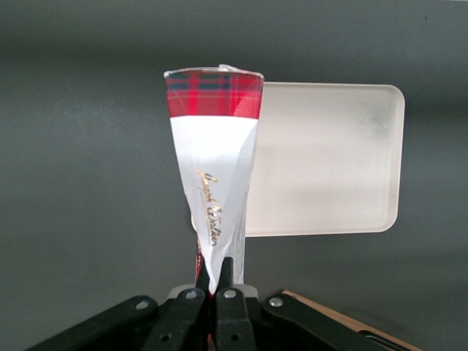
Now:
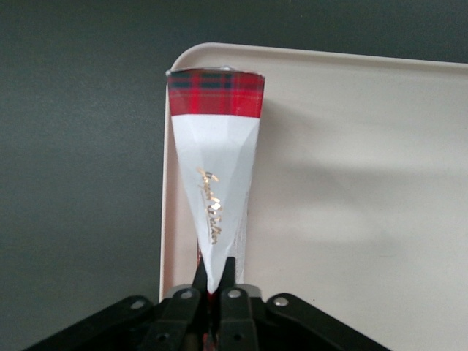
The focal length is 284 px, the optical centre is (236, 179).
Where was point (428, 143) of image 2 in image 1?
[313, 120]
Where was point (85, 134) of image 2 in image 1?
[149, 126]
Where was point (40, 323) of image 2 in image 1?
[128, 226]
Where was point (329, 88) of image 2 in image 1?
[263, 97]
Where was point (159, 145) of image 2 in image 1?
hidden
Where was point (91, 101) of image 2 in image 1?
[151, 110]
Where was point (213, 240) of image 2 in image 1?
moved
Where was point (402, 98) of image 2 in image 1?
[298, 99]
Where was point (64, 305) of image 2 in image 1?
[140, 215]
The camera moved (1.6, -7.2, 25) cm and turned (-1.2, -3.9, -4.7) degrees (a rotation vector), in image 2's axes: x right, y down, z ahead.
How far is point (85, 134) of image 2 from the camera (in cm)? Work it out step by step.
Same point in image 1: (149, 126)
Lens distortion: small
With the camera's turn undone = (149, 126) rotated by (1.2, 3.9, 4.7) degrees = (174, 115)
Disparity in x = 174 - 85 = 89 px
Pixels from centre = 174 - 236 = -62 px
Depth = (focal length · move right - pixels from centre · move ahead) / disparity = (284 · 1.6 - (-62) · 25) / 89 = (454.4 - (-1550)) / 89 = 2004.4 / 89 = 22.5 cm
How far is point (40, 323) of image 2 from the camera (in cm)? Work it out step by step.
Same point in image 1: (128, 226)
Lens distortion: small
With the camera's turn undone = (128, 226) rotated by (1.2, 3.9, 4.7) degrees = (147, 211)
Disparity in y = 211 - 323 = -112 px
Pixels from centre = 211 - 179 = 32 px
Depth = (focal length · move down - pixels from centre · move ahead) / disparity = (284 · (-7.2) - 32 · 25) / (-112) = (-2044.8 - 800) / (-112) = -2844.8 / (-112) = 25.4 cm
